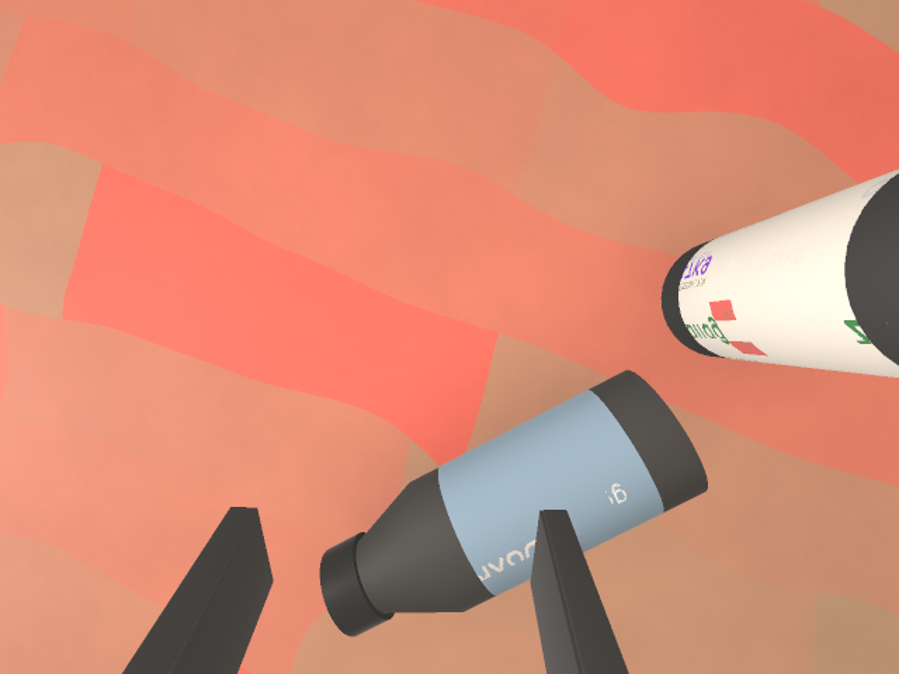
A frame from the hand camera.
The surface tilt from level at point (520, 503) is 19°.
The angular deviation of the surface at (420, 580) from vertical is 69°.
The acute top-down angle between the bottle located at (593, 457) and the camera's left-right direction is 28°.
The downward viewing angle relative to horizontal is 87°.
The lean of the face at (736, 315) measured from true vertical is 0°.
